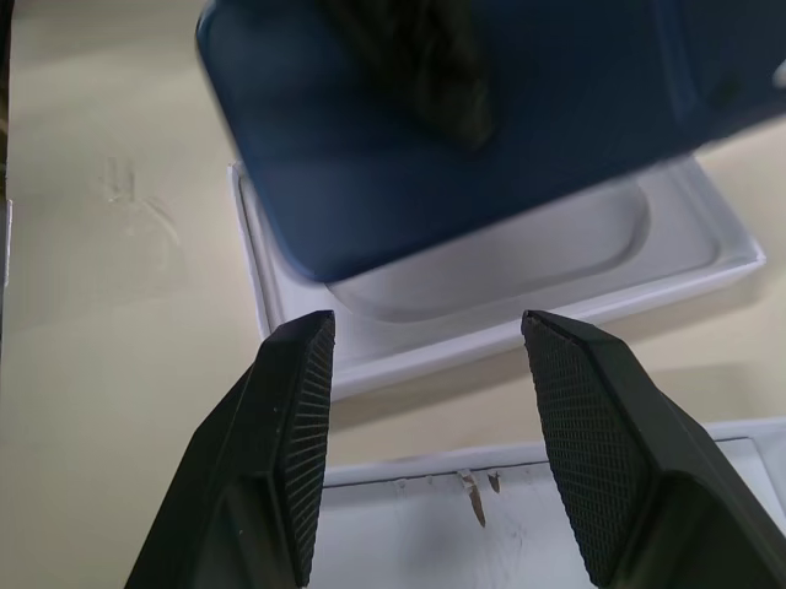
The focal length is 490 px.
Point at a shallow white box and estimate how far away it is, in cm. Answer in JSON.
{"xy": [647, 239], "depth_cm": 17.1}
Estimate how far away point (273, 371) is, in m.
0.072
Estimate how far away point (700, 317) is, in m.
0.160
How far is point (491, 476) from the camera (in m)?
0.140
